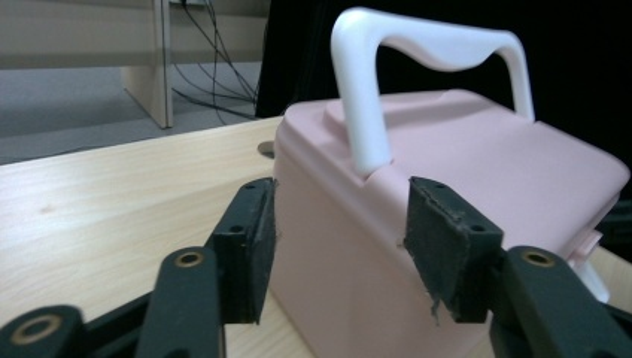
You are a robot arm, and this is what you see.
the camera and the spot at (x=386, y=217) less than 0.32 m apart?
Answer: Yes.
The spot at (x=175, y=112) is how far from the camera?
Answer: Somewhere near 1.725 m.
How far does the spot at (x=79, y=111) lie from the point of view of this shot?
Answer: Approximately 1.580 m.
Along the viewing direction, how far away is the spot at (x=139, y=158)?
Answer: Around 0.358 m.
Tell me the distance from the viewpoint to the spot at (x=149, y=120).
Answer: I'd estimate 1.647 m.
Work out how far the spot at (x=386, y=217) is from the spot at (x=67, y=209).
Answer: It comes to 0.287 m.
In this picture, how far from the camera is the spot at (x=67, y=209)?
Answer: 0.279 m, roughly.
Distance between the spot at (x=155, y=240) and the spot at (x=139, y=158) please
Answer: It comes to 0.130 m.
